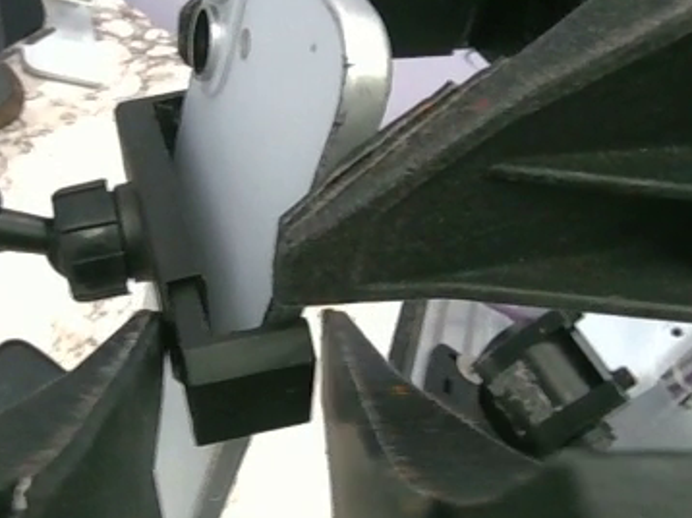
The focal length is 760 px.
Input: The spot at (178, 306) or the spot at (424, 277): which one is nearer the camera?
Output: The spot at (424, 277)
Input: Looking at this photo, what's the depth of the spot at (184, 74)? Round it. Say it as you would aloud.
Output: Sixty-eight centimetres
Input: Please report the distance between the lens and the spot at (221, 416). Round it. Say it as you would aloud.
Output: Fourteen centimetres
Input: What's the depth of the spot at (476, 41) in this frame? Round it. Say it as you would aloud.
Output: Twenty centimetres
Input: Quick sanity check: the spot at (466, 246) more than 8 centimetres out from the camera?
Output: Yes
